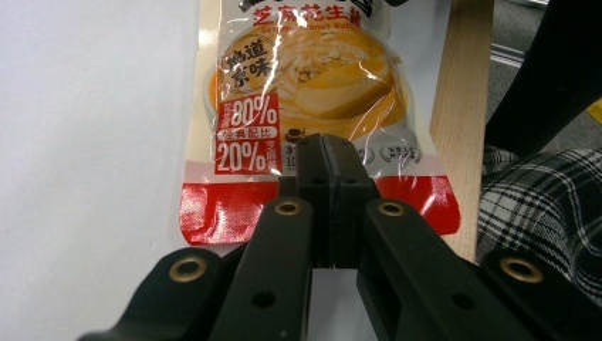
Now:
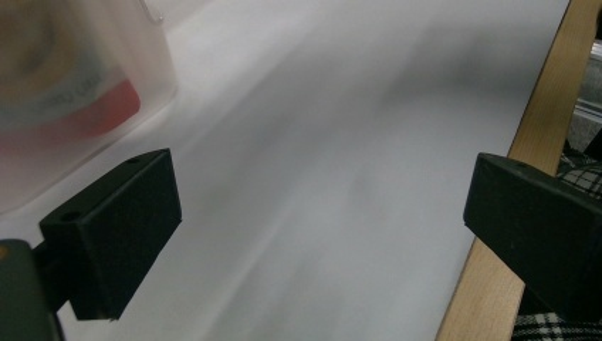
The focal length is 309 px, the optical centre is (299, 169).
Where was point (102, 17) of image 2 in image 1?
out of view
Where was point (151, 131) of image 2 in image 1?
out of view
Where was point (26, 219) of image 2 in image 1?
out of view
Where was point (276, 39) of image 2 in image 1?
out of view
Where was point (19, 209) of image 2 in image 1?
out of view
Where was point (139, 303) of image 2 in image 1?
out of view
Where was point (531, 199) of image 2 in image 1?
on the gripper
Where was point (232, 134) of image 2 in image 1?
out of view
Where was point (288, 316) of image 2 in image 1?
out of view
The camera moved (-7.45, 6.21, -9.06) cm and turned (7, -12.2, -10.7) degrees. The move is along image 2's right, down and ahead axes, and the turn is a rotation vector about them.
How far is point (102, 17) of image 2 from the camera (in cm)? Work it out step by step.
Match in image 1: out of view, so can't triangulate
Estimated depth ≈ 13.6 cm
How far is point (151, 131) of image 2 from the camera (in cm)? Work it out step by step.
Match in image 1: out of view, so can't triangulate
Estimated depth ≈ 18.7 cm
